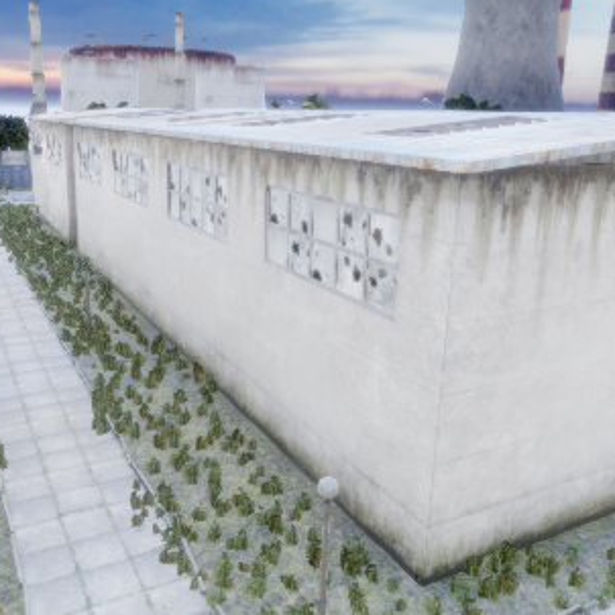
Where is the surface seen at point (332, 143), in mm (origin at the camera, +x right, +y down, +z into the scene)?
(516, -3563, 13942)

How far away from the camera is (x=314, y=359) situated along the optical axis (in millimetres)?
15561

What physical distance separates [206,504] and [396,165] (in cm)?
873

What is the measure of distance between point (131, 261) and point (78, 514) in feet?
53.0

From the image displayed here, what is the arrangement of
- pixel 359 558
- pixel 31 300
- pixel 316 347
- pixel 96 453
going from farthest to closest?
pixel 31 300 → pixel 96 453 → pixel 316 347 → pixel 359 558

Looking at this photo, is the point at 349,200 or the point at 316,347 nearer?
the point at 349,200

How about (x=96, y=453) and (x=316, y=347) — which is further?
(x=96, y=453)

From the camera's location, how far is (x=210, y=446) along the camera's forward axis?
17684 millimetres

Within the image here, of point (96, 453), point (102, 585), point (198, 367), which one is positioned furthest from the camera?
point (198, 367)

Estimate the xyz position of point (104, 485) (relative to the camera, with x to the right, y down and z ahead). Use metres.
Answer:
(-4.90, 4.24, 15.64)

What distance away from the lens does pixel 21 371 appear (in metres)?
21.9

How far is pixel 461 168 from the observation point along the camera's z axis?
33.2 feet

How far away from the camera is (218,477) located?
15.9m

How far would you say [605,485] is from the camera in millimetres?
15315

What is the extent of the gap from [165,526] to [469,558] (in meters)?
6.30

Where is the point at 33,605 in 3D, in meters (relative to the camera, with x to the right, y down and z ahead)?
(-4.99, 5.38, 11.85)

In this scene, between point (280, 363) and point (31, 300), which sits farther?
point (31, 300)

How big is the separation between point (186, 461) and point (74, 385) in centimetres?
622

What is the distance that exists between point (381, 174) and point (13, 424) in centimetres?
1281

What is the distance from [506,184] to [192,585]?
9.28 meters

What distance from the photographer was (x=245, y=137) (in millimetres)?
16926

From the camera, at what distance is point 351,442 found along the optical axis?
1458cm

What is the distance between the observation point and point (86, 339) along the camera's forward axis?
2494 cm
